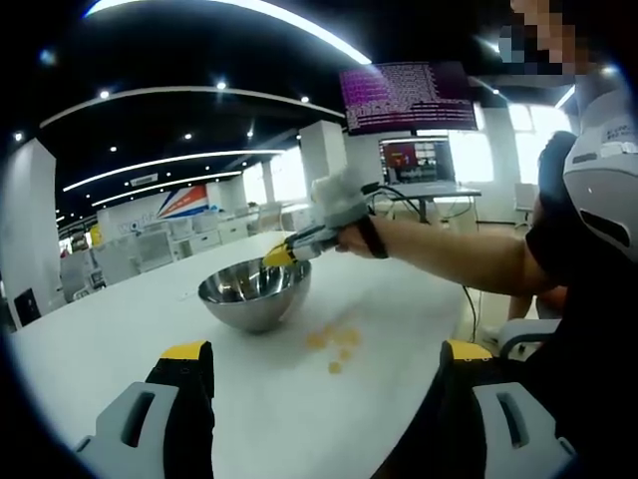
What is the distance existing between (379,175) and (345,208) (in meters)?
4.659

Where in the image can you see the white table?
[120,338]

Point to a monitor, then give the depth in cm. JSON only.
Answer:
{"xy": [417, 160], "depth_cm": 84.7}

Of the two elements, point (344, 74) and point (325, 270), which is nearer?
point (325, 270)

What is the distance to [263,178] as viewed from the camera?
5.321m

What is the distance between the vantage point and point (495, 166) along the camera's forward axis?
292.7cm

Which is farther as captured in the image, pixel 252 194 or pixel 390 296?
pixel 252 194

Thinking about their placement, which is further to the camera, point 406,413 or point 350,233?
point 350,233

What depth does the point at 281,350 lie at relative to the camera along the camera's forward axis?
0.941 ft

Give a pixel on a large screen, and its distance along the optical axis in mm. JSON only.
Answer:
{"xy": [409, 95], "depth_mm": 718}

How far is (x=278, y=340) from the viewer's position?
0.312 m

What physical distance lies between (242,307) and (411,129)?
0.960 metres

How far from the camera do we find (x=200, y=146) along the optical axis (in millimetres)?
4074

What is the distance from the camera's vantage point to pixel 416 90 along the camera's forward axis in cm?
70.1

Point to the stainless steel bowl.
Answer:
(254, 292)

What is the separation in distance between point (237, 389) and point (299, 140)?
17.646 feet

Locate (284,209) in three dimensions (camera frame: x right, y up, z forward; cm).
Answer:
(-67.7, 58.2, 332.1)

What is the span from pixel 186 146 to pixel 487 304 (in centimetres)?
586.6

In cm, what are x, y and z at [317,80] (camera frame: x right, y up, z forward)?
(-15.7, 276.9, 276.4)

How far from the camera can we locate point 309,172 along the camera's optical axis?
4.718 metres

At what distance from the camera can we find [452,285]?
38.8 centimetres
